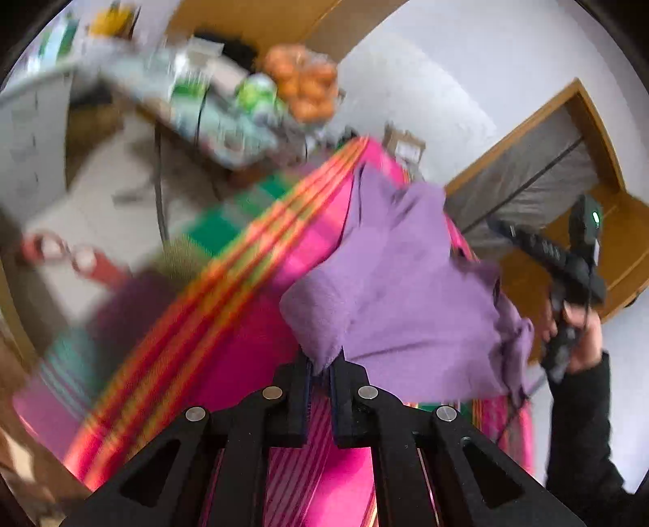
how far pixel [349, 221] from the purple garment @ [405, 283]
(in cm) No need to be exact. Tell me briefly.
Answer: Straight-line distance, pixel [349, 221] to the purple garment @ [405, 283]: 8cm.
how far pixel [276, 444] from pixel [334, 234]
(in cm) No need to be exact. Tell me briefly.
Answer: Straight-line distance, pixel [276, 444] to pixel [334, 234]: 17cm.
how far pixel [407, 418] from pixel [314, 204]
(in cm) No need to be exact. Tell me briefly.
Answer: Straight-line distance, pixel [407, 418] to pixel [314, 204]: 19cm.
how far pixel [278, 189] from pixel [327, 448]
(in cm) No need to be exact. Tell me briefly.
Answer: Straight-line distance, pixel [278, 189] to pixel [327, 448]: 19cm.
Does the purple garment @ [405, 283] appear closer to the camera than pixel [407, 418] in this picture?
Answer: no
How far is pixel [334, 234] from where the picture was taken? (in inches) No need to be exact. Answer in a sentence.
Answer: Pixel [334, 234] sits 8in from the camera.
